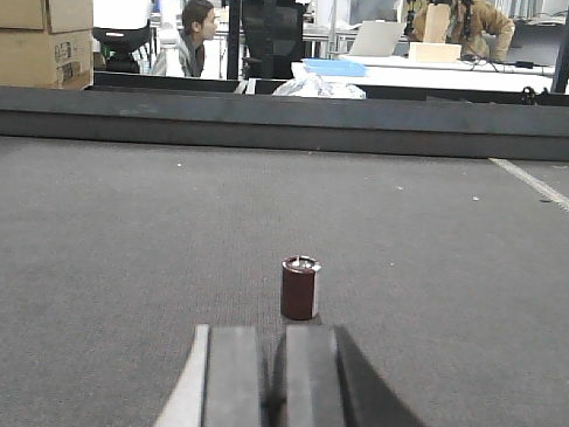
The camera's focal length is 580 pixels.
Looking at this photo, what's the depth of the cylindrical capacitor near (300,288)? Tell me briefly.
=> 441 millimetres or so.
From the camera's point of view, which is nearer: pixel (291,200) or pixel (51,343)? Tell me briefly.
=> Pixel (51,343), by the look of it.
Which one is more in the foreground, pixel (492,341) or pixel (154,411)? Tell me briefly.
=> Pixel (154,411) is closer to the camera.
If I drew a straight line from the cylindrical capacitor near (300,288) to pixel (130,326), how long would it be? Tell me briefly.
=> Roughly 131 millimetres in a straight line.
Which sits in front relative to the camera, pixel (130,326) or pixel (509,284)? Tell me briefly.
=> Pixel (130,326) is nearer.
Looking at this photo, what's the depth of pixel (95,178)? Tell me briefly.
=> It's 765 millimetres away.
